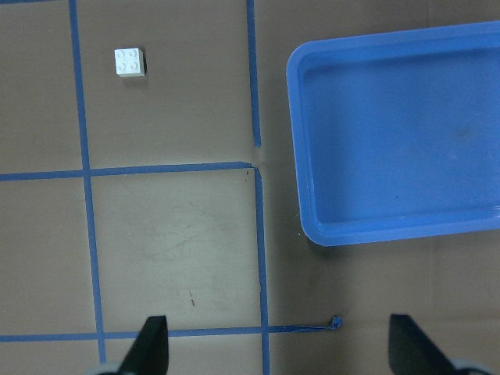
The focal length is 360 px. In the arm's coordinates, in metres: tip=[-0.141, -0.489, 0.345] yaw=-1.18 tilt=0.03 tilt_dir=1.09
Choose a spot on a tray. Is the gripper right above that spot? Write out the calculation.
Tray: pixel (298, 156)
Spot straight below the gripper: (266, 209)
Gap right in the image ≈ 0.043 m
Gap up in the image ≈ 0.073 m
Image right, in the arm's axes = (cos(yaw), sin(yaw)) = (cos(-1.18), sin(-1.18)) = (0.381, -0.925)
Image up, in the arm's axes = (-sin(yaw), cos(yaw)) = (0.925, 0.381)
Move = gap right × image right + gap up × image up = 0.043 × (0.381, -0.925) + 0.073 × (0.925, 0.381) = (0.084, -0.012) m
Goal = tip + move = (-0.141, -0.489) + (0.084, -0.012) = (-0.057, -0.501) m
Distance to move = √(0.084² + (-0.012)²) = 0.085 m
Lined up (within 0.02 m)? 0.085 ≥ 0.02, so no
